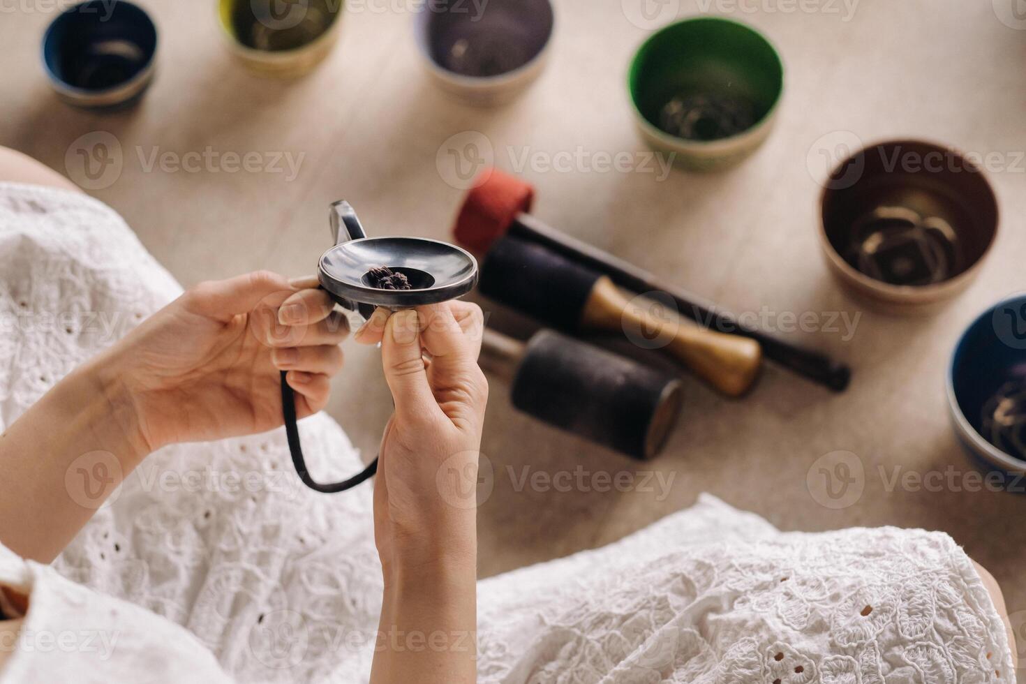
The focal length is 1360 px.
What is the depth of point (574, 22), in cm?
98.2
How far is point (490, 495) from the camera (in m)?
0.858
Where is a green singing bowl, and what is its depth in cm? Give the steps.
Pixel: (706, 91)
Opposite edges: (646, 139), (768, 41)
Size in the image = sqrt((768 - 646)^2 + (139 - 41)^2) = 156 px
True size ≈ 10.6 cm
Distance from the camera = focal length * true size / size in the image = 1360 * 10.6 / 156 = 92.4 cm
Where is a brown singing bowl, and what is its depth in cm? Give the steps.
Pixel: (906, 225)
Opposite edges: (824, 249), (994, 198)
Size in the image = sqrt((994 - 824)^2 + (249 - 198)^2) = 177 px
True size ≈ 11.5 cm
Distance from the camera = focal length * true size / size in the image = 1360 * 11.5 / 177 = 88.4 cm
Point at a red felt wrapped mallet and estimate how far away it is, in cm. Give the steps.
Pixel: (515, 220)
Opposite edges: (466, 199), (847, 380)
Size in the image = sqrt((847 - 466)^2 + (380 - 199)^2) = 422 px
True size ≈ 27.4 cm
Distance from the camera = focal length * true size / size in the image = 1360 * 27.4 / 422 = 88.3 cm
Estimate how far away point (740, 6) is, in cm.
98.0
